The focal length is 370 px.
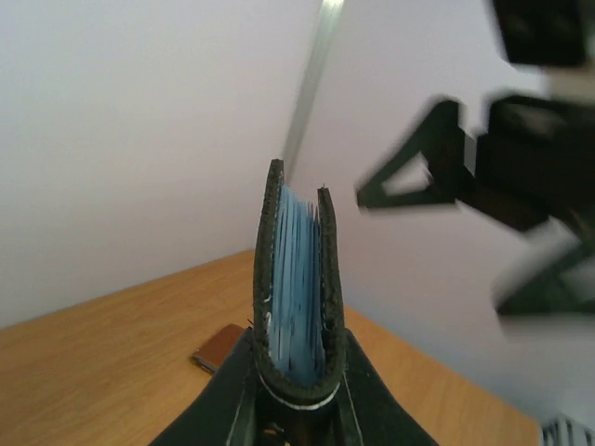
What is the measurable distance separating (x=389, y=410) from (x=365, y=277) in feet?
2.65

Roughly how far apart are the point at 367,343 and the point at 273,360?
70.2 centimetres

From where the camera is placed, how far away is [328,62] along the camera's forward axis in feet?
2.67

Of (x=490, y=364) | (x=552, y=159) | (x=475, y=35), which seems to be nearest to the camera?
(x=552, y=159)

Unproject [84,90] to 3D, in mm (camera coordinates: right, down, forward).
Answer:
(-281, -173, 482)

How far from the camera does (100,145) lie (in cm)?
53.2

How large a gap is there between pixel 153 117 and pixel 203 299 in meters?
0.35

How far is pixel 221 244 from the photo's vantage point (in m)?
0.86

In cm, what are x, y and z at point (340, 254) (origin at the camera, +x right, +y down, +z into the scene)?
(11.1, 8.1, 87.3)

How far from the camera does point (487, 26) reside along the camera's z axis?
0.63m

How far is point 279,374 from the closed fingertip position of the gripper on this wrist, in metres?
0.03

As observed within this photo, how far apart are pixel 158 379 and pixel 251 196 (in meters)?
0.47

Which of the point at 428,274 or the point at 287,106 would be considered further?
the point at 287,106

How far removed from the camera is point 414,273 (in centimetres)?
78.0

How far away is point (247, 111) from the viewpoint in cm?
74.6

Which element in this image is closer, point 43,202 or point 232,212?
point 43,202

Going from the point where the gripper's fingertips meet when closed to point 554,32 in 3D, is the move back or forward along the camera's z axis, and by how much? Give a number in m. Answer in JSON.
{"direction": "forward", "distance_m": 0.045}

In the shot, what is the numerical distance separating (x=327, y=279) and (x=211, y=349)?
1.790 ft

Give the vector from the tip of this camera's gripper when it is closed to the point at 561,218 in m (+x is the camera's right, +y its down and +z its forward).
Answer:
(0.130, -0.035, 0.082)

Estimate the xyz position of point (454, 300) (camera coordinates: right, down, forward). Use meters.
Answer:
(0.327, 0.164, 0.741)

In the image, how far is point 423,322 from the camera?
30.78 inches

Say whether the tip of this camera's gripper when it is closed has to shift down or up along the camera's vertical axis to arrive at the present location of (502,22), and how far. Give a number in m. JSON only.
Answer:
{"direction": "up", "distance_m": 0.116}

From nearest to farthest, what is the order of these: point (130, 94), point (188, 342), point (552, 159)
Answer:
point (552, 159)
point (130, 94)
point (188, 342)

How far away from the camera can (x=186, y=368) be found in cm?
54.5

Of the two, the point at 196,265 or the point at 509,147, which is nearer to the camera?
the point at 509,147

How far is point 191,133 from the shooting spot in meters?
0.66

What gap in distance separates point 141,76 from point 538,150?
1.739 ft
